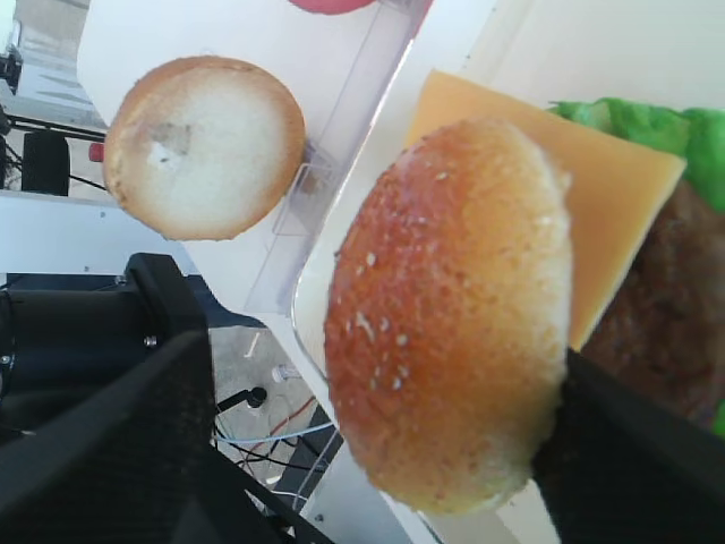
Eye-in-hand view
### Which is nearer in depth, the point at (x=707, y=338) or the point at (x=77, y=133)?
point at (x=707, y=338)

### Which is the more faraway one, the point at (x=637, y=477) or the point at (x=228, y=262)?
point at (x=228, y=262)

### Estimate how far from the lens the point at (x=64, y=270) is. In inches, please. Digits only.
36.0

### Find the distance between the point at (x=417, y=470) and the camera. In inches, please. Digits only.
3.9

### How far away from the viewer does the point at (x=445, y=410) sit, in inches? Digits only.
3.7

